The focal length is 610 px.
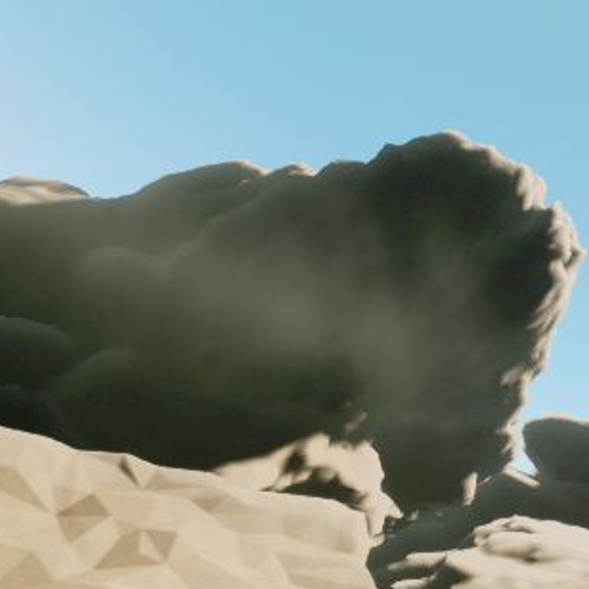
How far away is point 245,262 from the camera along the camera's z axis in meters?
32.0

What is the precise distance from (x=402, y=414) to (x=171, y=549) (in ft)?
112

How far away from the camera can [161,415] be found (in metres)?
23.3

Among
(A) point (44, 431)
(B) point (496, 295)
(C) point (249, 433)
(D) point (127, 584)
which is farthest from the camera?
(B) point (496, 295)

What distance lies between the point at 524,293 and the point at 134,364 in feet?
68.7

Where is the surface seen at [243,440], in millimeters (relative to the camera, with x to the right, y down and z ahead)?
(-1832, 5589, 23020)

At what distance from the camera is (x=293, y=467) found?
79.7 ft

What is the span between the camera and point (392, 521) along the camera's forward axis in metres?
32.9

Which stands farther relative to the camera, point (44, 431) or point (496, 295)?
point (496, 295)

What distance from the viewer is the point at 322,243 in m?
30.2

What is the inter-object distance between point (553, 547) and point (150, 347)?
67.7 ft

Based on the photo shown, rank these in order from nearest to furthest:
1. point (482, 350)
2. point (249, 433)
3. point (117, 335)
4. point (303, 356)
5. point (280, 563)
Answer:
point (280, 563) → point (249, 433) → point (303, 356) → point (117, 335) → point (482, 350)

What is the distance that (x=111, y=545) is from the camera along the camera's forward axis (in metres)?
4.15

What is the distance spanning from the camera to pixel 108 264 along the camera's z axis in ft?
112

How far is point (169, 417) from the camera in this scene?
23102mm

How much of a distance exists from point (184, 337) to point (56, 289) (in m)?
10.6

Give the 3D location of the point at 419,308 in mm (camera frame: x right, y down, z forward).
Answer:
(6583, 821, 31252)

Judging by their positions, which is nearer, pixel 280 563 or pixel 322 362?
pixel 280 563

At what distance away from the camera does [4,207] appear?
40437 millimetres

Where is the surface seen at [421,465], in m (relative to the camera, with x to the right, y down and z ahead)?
(8.10, 10.85, 37.37)

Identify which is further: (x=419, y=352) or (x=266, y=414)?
(x=419, y=352)

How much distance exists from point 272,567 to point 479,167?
104ft

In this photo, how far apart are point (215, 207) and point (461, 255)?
18.1m
